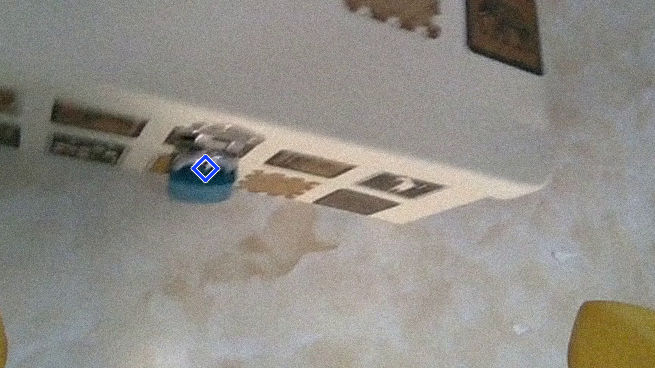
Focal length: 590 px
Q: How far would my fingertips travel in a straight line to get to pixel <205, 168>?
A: roughly 12.2 cm
